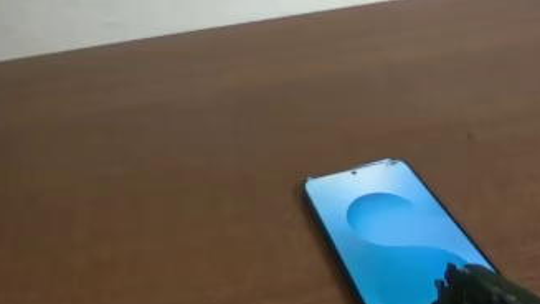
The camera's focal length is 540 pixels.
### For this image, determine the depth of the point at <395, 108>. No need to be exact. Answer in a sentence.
It's roughly 46 cm from the lens.

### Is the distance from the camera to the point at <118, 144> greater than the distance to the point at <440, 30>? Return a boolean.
False

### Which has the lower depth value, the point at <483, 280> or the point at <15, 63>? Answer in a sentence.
The point at <483, 280> is nearer.

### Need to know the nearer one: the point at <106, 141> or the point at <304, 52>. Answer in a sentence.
I'd say the point at <106, 141>.

